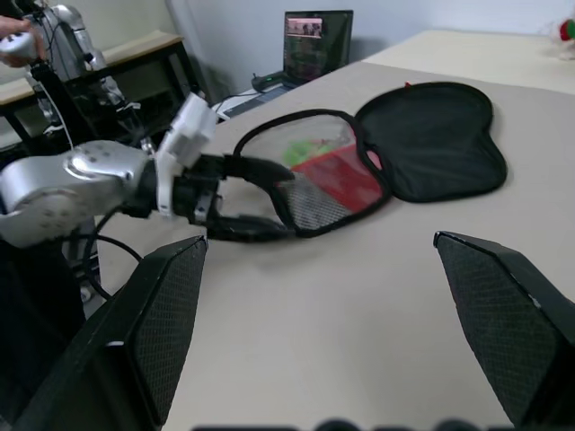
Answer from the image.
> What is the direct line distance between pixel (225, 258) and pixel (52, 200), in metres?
0.156 metres
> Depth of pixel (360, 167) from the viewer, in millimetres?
400 millimetres
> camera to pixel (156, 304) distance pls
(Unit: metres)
0.067 metres
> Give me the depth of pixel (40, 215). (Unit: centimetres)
28.3 centimetres
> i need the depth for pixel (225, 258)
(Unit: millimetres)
353 millimetres
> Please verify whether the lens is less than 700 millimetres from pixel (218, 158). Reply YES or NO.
YES
